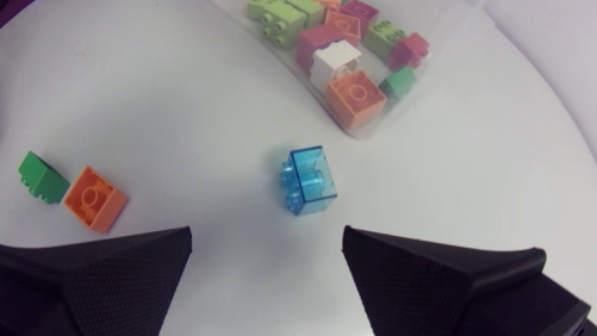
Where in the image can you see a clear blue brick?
(309, 180)

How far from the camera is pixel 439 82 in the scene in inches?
9.40

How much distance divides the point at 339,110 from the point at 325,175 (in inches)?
2.28

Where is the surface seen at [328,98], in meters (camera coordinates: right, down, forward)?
(0.022, -0.049, 0.188)

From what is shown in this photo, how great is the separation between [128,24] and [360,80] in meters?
0.254

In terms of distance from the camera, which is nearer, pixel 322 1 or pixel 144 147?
pixel 322 1

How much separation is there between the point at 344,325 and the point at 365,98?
13.8 centimetres

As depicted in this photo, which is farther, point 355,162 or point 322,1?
point 355,162

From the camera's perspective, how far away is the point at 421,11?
0.087 m

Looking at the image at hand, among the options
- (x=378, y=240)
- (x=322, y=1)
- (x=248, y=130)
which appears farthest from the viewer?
(x=248, y=130)

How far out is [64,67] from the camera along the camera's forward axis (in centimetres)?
19.1

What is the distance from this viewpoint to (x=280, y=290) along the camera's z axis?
148 mm

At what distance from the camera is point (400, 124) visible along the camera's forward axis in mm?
208

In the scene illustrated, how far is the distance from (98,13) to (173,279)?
341mm

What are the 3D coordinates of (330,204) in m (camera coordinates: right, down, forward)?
(0.019, 0.021, 0.158)

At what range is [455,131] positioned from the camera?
216 millimetres

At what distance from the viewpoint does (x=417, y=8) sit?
87mm

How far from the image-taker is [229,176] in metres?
0.172
